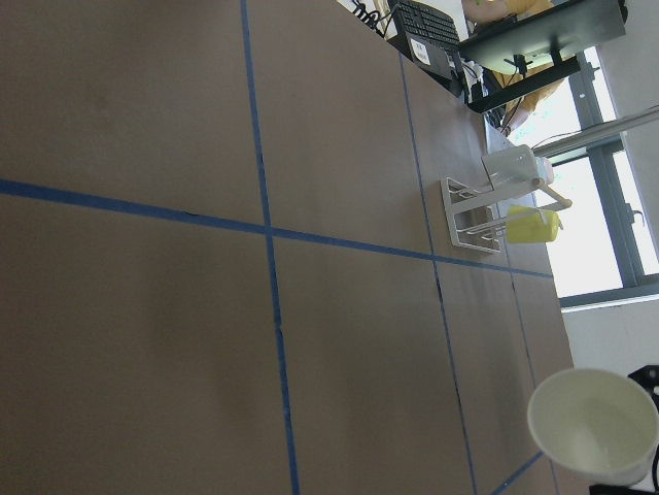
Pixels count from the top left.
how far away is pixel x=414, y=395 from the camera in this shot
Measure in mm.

673 millimeters

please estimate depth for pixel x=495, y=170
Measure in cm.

87.2 centimeters

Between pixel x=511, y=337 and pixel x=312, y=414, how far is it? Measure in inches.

26.4 inches

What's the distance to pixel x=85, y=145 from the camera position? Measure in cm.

37.4 centimeters

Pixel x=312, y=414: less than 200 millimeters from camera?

Nope

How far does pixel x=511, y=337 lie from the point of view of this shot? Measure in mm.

1036 millimeters

